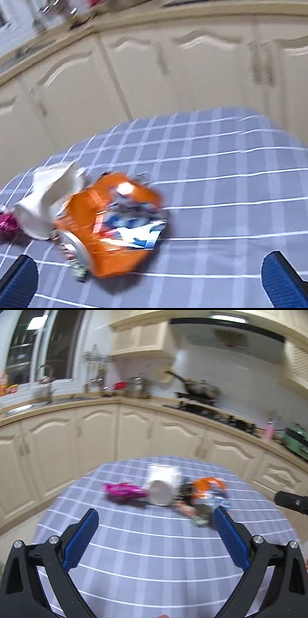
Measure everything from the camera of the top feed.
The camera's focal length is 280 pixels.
gripper opening for the crumpled orange snack wrapper @ [112, 231] (centimeters) ... 9
